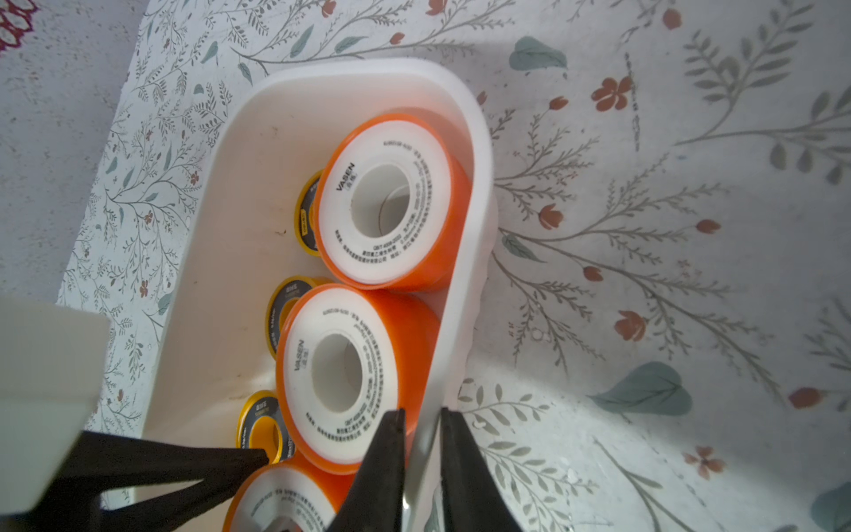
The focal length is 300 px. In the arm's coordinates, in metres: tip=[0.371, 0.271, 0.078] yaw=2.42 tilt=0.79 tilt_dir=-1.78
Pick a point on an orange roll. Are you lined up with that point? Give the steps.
Orange roll: at (350, 342)
Going straight down, the gripper lands at: (423, 429)
Offset right in the picture ≈ -0.046 m
Offset up in the picture ≈ 0.023 m
Picture right, in the arm's axes = (cos(yaw), sin(yaw)) = (cos(2.42), sin(2.42)) = (-0.751, 0.661)
Picture up, in the arm's axes = (-sin(yaw), cos(yaw)) = (-0.661, -0.751)
Move = offset right · picture right + offset up · picture up = -0.046 · (-0.751, 0.661) + 0.023 · (-0.661, -0.751) = (0.019, -0.048) m
Goal = tip + move = (0.371, 0.271) + (0.019, -0.048) = (0.390, 0.223) m
Distance to move = √(0.019² + (-0.048)²) = 0.052 m
Lined up (within 0.02 m)? 0.052 ≥ 0.02, so no
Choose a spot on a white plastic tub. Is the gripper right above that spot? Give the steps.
White plastic tub: at (302, 109)
Going straight down, the gripper lands at: (423, 429)
Offset right in the picture ≈ -0.077 m
Offset up in the picture ≈ 0.139 m
Picture right, in the arm's axes = (cos(yaw), sin(yaw)) = (cos(2.42), sin(2.42)) = (-0.751, 0.661)
Picture up, in the arm's axes = (-sin(yaw), cos(yaw)) = (-0.661, -0.751)
Move = offset right · picture right + offset up · picture up = -0.077 · (-0.751, 0.661) + 0.139 · (-0.661, -0.751) = (-0.034, -0.155) m
Goal = tip + move = (0.371, 0.271) + (-0.034, -0.155) = (0.337, 0.116) m
Distance to move = √((-0.034)² + (-0.155)²) = 0.159 m
Lined up (within 0.02 m)? 0.159 ≥ 0.02, so no
